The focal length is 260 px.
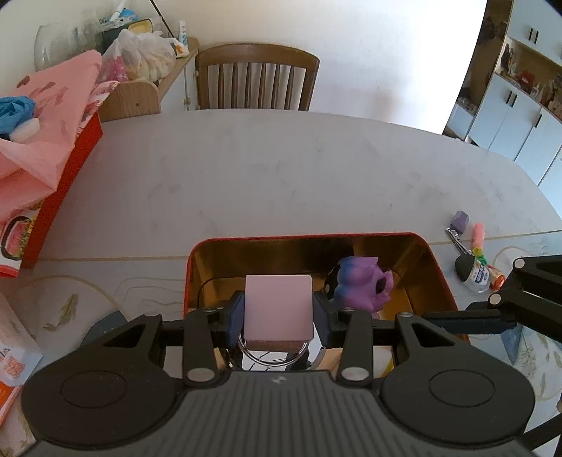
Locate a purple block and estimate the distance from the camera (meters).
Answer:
(461, 220), 0.289 meters

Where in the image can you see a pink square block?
[278,306]

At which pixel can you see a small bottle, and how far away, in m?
(474,276), 0.232 m

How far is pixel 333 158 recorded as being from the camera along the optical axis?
360 mm

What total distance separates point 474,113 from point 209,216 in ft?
9.680

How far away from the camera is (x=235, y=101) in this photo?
36.93 inches

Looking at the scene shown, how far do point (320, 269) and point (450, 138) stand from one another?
531 millimetres

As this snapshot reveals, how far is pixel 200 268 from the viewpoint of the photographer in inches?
6.95

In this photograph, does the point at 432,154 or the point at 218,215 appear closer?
the point at 218,215

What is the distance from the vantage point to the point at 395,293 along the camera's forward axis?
22.1cm

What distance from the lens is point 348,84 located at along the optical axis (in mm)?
991

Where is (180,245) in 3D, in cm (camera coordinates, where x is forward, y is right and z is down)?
(24.0, -9.4, 1.1)

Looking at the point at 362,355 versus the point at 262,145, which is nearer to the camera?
the point at 362,355

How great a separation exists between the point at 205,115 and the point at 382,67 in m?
0.944

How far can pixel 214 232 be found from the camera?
25.4 cm

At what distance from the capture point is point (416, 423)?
0.122ft

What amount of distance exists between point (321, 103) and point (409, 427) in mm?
1207

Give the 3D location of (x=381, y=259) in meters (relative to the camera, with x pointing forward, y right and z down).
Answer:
(0.214, 0.089, 0.022)

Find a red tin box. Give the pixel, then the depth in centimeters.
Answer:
[432,262], 18.1 centimeters

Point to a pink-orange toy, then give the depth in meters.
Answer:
(478, 239), 0.273 meters

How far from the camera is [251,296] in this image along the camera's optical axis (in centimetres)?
15.1

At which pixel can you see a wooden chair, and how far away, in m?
(256, 77), 0.881 m
